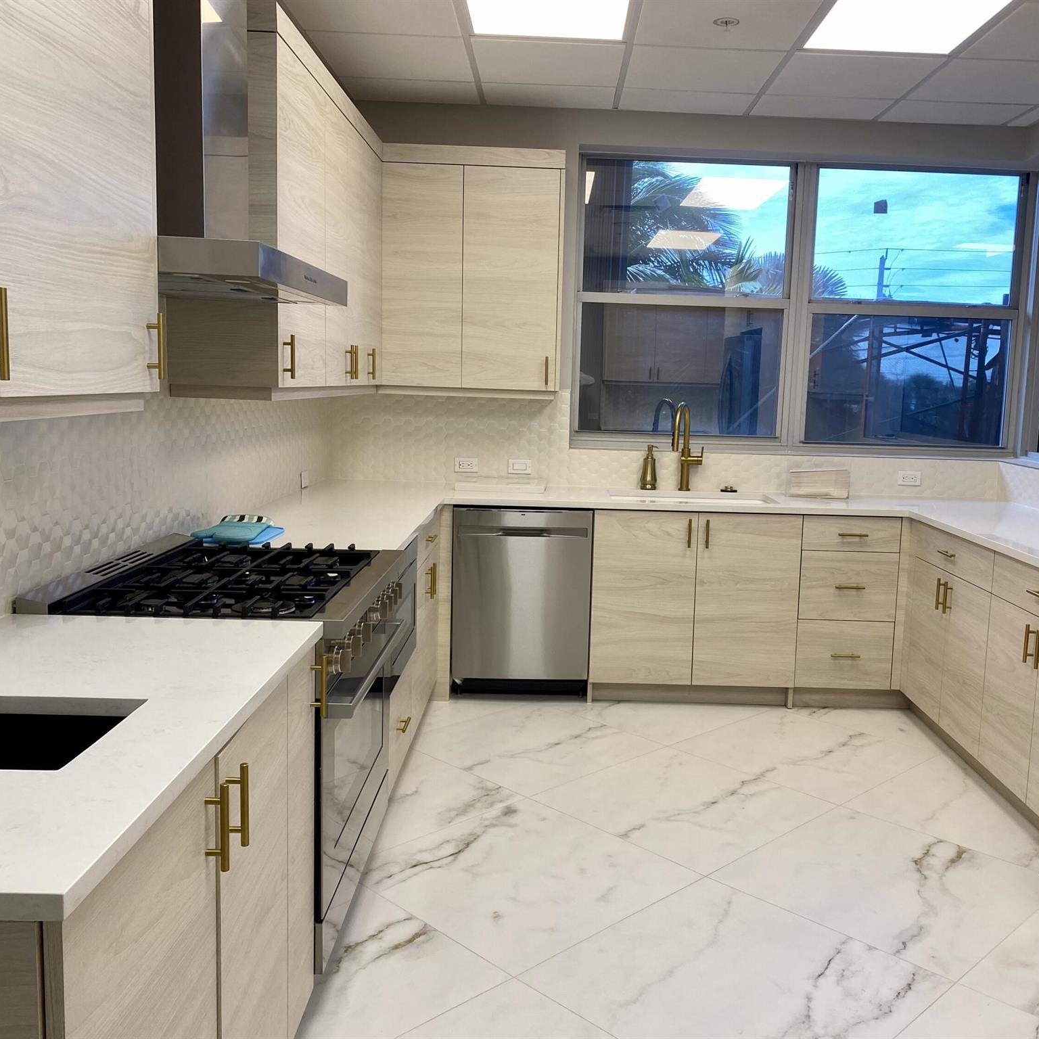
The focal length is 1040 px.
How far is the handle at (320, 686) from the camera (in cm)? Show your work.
Edges: (322, 654), (322, 717)
Actual span ≈ 13.0 cm
Span in pixels = 717 − 654 = 63 px
Depth = focal length × actual span ÷ span in pixels = 1040 × 13.0 ÷ 63 = 214.6 cm
